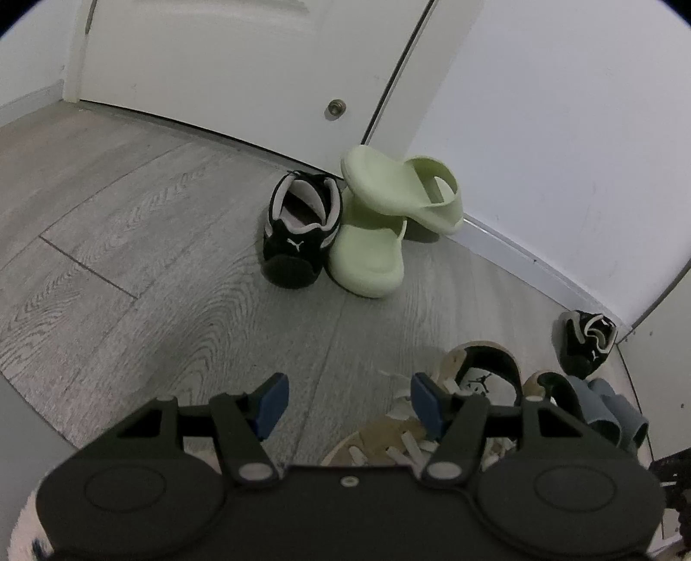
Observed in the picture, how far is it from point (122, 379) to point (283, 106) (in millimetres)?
548

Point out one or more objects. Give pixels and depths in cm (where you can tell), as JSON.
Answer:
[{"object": "grey floor", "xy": [151, 259], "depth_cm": 32.9}, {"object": "black sneaker", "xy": [298, 233], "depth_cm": 32.9}, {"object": "door", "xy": [242, 65], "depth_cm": 48.7}, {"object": "pale green slide", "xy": [367, 255], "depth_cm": 42.0}, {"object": "tan lace-up sneaker", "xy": [389, 436]}, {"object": "white-and-black high-top", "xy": [484, 376]}]

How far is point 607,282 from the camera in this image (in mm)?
606

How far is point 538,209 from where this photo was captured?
559 millimetres

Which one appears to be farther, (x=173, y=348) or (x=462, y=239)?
(x=462, y=239)

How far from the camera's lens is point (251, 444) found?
6.8 centimetres

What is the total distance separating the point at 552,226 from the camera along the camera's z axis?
1.881 ft

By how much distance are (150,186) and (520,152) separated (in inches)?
25.07

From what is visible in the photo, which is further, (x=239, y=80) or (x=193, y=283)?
(x=239, y=80)

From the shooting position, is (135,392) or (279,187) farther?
(279,187)

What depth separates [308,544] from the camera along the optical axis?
0.043 meters

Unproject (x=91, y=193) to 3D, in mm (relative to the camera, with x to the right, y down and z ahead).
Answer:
(-393, -170, 355)

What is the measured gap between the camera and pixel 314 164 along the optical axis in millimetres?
611

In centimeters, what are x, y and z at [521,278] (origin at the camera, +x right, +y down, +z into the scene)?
(38.3, -6.3, 67.2)

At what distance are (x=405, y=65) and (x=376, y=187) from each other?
25.0 centimetres

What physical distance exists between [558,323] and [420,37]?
63.3cm

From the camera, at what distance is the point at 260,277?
379 millimetres

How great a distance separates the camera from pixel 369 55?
441 mm
